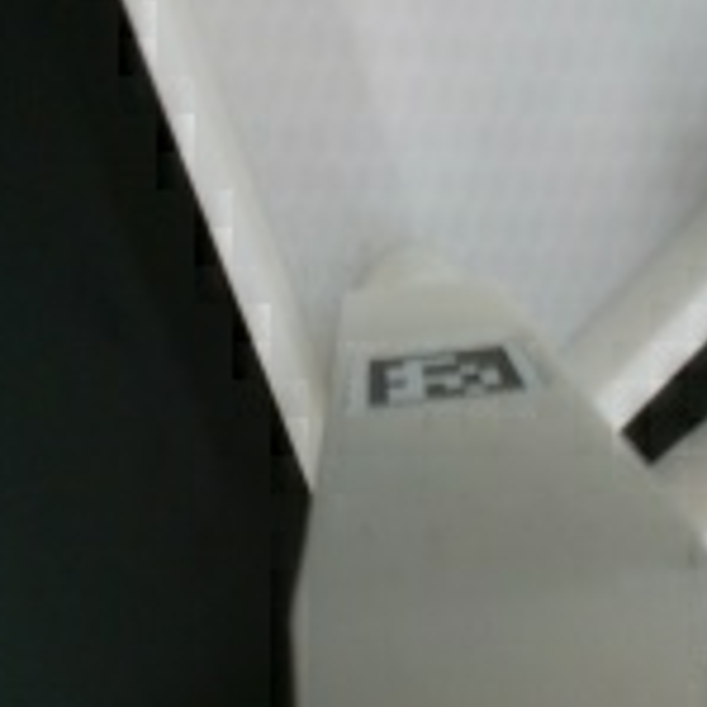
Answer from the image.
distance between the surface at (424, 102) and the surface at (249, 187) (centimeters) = 4.3
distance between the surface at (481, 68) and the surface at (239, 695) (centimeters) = 10.8
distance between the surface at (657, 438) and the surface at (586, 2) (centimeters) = 6.6
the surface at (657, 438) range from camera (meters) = 0.190
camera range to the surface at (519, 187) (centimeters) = 18.1
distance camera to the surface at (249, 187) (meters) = 0.178
